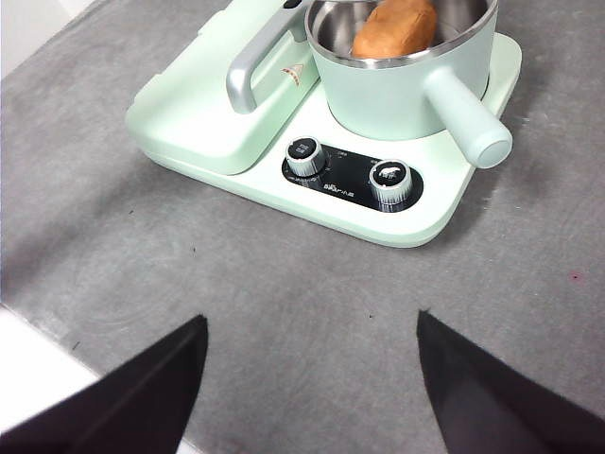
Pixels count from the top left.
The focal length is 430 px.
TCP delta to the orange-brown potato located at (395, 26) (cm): right by 6.7, up by 9.6 and forward by 27.0
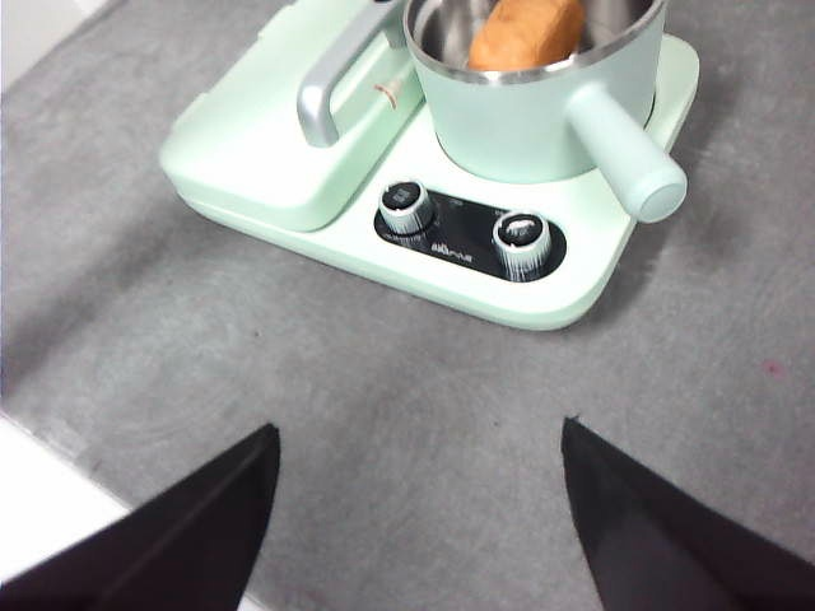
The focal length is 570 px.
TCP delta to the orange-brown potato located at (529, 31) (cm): right by 6.4, up by 9.9 and forward by 26.5
